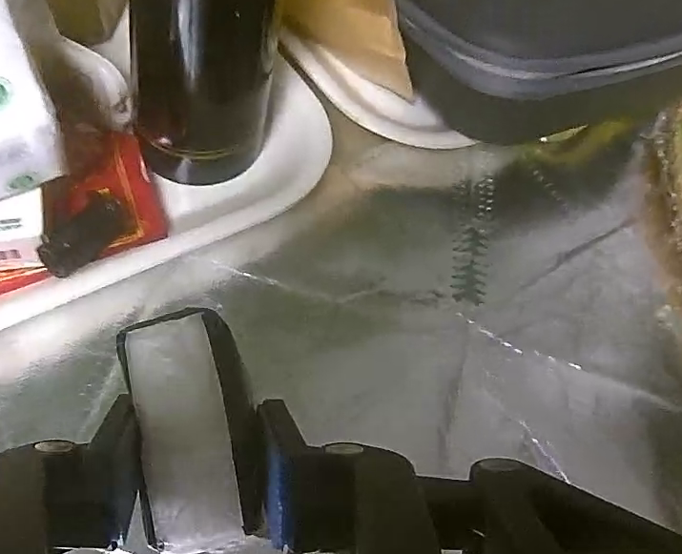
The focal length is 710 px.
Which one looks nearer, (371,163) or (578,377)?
(578,377)

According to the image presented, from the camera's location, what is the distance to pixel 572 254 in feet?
1.178

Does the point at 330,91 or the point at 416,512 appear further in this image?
the point at 330,91

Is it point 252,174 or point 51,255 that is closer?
point 51,255

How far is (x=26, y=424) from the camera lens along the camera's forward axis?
0.850ft

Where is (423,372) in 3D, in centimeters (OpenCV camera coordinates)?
(3.7, 4.1, 30.8)

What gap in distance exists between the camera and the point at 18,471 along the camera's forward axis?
3.37 inches

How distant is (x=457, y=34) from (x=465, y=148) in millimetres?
78

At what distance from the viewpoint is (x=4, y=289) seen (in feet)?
0.905

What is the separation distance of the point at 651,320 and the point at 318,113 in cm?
20.4

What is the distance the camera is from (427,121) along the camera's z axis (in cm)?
36.7

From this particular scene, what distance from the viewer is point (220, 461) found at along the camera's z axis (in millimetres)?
130

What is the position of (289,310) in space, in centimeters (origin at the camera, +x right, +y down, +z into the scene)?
(-2.3, 1.5, 31.1)

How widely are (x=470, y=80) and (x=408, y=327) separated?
0.118 m

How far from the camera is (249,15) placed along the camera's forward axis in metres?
0.270

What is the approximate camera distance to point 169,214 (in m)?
0.321

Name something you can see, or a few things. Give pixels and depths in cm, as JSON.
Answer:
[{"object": "white tray", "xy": [237, 209], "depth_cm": 32.7}, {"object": "silvery tabletop", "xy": [447, 342], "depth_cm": 31.8}, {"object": "grey zip case", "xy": [543, 18], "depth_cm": 33.3}]

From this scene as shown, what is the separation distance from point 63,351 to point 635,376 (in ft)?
0.877
